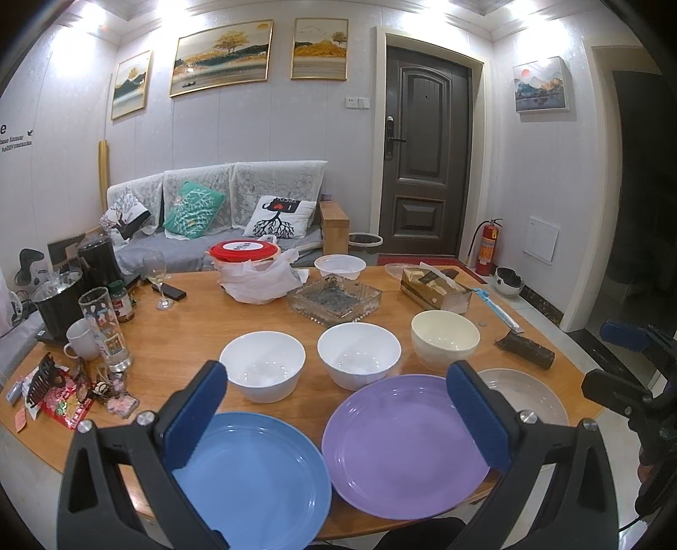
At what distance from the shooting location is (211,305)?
56.5 centimetres

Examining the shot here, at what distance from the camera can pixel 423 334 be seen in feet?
1.456

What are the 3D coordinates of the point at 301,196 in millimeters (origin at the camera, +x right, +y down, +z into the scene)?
(-244, -611, 1678)

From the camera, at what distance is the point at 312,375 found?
38.9 cm

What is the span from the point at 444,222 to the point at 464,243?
0.283 m

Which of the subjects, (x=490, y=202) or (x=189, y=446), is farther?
(x=490, y=202)

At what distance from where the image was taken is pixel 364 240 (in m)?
1.812

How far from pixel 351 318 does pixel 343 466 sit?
298mm

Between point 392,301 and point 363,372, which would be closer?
point 363,372

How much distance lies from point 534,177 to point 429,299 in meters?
1.759

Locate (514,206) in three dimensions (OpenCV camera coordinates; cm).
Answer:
(145.4, -65.6, 169.4)

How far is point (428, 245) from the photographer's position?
2.327 metres

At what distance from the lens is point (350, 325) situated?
0.414m

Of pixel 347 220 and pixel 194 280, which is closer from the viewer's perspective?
pixel 194 280

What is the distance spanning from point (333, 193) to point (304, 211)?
0.374 metres

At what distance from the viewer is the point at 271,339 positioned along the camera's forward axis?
384 millimetres

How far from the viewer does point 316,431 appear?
0.294m

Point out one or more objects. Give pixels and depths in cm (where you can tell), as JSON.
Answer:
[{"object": "bag", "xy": [250, 271], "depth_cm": 53.1}, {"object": "tissue box", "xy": [436, 290], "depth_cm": 53.3}, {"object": "purple plate", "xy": [407, 440], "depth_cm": 27.1}, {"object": "blue plate", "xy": [250, 474], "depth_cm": 22.2}, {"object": "glass ashtray", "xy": [333, 298]}, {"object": "pale pink plate", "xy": [525, 394], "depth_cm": 31.2}]
